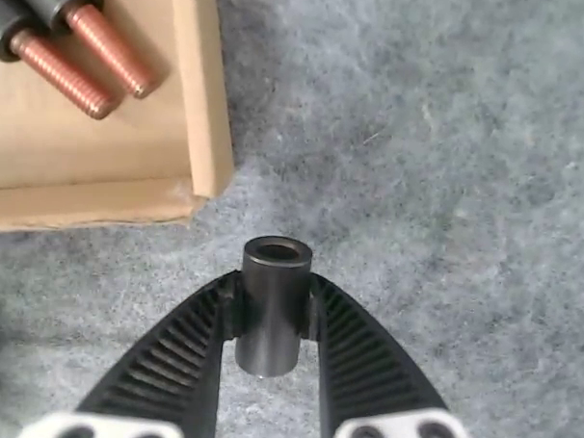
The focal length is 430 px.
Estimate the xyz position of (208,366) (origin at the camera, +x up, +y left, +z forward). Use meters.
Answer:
(-0.032, 0.018, 0.094)

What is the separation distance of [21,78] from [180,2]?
0.077 m

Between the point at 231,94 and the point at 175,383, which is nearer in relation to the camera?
the point at 175,383

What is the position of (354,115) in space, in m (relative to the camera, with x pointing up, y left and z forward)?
(0.034, -0.020, 0.139)

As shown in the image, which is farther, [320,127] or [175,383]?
[320,127]

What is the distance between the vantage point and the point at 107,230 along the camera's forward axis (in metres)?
0.154

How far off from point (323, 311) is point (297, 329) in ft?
0.049

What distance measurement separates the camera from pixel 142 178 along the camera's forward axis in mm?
147

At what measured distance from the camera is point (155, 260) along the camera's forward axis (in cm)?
15.4

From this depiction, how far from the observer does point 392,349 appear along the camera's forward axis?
0.314 feet

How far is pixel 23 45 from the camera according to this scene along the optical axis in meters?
0.131

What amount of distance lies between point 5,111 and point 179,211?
8.3 centimetres

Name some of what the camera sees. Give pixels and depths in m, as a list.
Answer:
- black sleeve [272, 327]: 0.119 m

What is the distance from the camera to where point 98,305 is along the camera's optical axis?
15.9 cm

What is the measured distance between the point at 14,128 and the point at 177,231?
63mm

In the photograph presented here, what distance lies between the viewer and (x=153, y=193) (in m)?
0.126

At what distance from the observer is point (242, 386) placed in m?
0.161

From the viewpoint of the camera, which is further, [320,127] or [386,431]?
[320,127]
